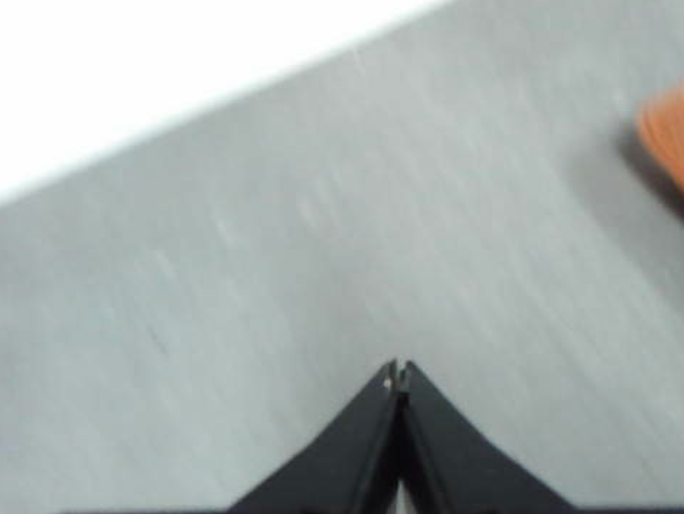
camera depth of the spot at (448,117) = 70.3 cm.
distance between the spot at (377,6) and the spot at (557,16) = 21.6 cm.
the spot at (84,345) depth (from camera) = 62.9 cm.
3D dist the spot at (440,25) to the spot at (448,117) = 16.3 cm.
